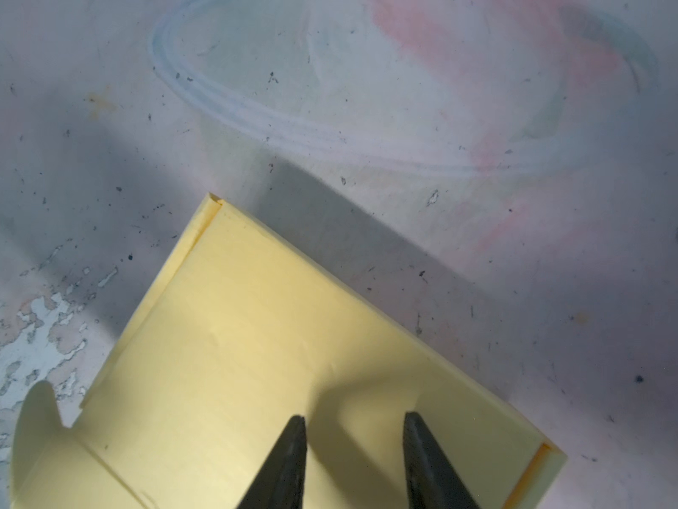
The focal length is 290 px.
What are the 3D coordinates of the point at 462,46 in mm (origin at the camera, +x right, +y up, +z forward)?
(66, 103, 154)

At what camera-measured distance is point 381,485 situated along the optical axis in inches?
3.61

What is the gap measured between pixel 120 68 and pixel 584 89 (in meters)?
0.27

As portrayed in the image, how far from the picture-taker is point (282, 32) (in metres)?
0.18

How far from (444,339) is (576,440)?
7.0 cm

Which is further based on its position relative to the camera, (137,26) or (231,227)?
(137,26)

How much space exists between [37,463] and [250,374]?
8.9 cm

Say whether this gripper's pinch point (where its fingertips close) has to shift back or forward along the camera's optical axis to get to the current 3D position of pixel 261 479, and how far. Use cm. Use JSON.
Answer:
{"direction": "back", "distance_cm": 2.5}

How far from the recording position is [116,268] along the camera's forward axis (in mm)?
179

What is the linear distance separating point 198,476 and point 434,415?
0.282 ft

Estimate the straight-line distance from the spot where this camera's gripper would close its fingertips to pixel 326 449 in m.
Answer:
0.01

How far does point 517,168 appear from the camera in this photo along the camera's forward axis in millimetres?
141

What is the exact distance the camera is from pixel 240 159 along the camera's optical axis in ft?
0.56

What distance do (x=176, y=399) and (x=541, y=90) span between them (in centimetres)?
20.9

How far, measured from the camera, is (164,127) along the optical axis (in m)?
0.18

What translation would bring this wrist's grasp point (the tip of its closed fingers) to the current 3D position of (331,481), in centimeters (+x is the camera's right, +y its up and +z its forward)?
(-0.5, -1.8, 0.2)

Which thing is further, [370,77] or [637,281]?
[370,77]

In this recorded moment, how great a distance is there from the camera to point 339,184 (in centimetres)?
15.8

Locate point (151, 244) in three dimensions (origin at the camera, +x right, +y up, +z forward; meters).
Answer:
(-0.112, 0.005, 0.176)

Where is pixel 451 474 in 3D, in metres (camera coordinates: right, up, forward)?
(0.027, -0.049, 0.066)

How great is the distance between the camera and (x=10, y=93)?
21.1cm

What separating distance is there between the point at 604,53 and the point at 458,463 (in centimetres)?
18.8

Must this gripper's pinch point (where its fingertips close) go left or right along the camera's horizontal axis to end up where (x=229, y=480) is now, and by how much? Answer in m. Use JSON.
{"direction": "left", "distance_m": 0.041}

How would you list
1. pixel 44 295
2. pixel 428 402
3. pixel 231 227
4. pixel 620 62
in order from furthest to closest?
pixel 44 295 > pixel 620 62 > pixel 231 227 > pixel 428 402

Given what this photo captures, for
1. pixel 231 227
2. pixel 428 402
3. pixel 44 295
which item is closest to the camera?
pixel 428 402

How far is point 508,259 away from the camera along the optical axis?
0.14 meters
